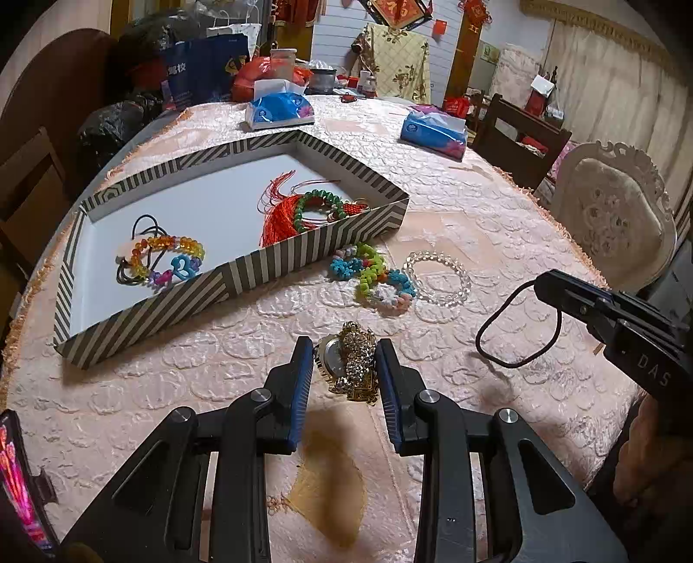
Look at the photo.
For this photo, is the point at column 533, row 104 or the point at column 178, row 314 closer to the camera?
point at column 178, row 314
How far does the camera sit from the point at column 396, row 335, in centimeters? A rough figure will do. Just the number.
18
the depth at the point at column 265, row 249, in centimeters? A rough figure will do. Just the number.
17
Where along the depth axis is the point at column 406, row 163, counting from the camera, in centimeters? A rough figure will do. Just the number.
39
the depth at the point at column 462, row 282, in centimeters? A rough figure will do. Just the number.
23
